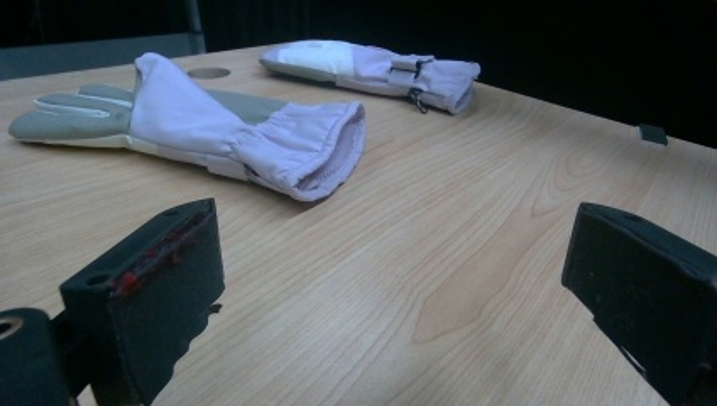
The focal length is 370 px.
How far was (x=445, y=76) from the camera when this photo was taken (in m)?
0.37

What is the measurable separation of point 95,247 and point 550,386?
0.706 feet

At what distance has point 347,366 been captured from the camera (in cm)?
14.0

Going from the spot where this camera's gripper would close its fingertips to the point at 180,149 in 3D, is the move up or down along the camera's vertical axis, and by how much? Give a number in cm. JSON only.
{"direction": "up", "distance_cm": 4.2}

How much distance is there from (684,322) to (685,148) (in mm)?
374

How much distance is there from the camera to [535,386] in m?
0.14

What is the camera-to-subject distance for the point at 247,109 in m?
0.29

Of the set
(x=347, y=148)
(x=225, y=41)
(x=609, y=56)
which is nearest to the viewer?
(x=347, y=148)

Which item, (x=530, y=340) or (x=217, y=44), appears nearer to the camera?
(x=530, y=340)

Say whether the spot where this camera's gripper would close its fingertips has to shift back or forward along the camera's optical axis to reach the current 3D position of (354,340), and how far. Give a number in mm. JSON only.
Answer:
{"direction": "forward", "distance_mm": 36}

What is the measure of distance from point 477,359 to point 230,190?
0.562 ft

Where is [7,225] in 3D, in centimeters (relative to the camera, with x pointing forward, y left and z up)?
(19.2, 18.5, -1.2)

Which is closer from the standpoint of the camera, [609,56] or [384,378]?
[384,378]

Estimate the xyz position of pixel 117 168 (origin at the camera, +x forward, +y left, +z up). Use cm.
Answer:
(24.6, 16.3, 2.4)

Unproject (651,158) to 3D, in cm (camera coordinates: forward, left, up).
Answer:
(31.6, -25.5, 3.9)

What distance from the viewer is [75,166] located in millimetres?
244

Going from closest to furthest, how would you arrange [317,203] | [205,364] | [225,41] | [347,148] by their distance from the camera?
[205,364] → [317,203] → [347,148] → [225,41]

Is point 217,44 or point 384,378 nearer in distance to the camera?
point 384,378

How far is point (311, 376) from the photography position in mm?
136

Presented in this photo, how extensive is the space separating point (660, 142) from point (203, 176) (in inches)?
15.78

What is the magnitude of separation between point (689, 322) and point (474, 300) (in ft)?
0.37

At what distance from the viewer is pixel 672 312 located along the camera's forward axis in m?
0.07

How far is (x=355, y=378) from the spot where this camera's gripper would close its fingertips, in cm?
6.3

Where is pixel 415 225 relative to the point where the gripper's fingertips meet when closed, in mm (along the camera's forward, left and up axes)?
(103, -24, -6)

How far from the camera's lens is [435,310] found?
0.17 m

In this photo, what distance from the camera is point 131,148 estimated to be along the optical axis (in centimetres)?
25.5

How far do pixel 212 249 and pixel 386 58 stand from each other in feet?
1.18
